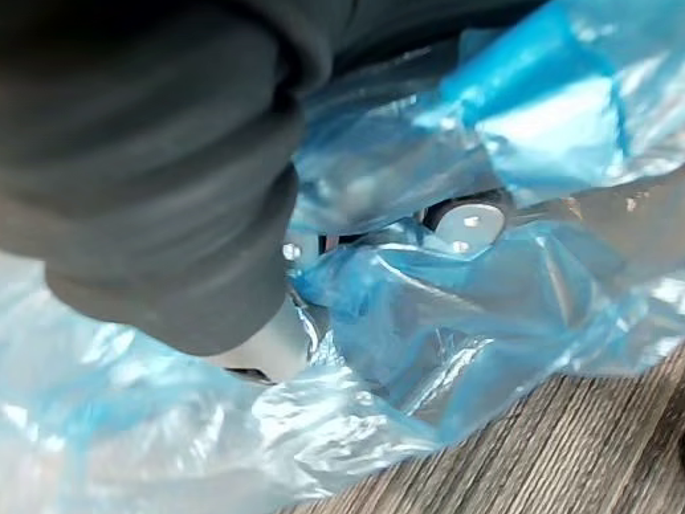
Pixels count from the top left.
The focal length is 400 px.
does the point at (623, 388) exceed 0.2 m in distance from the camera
Yes.
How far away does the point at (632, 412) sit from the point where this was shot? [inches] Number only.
12.7
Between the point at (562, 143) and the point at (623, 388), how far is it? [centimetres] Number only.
34.0
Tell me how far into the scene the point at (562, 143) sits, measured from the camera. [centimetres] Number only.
7.7
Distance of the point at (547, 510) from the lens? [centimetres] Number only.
31.3
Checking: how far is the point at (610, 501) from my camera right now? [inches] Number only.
11.9
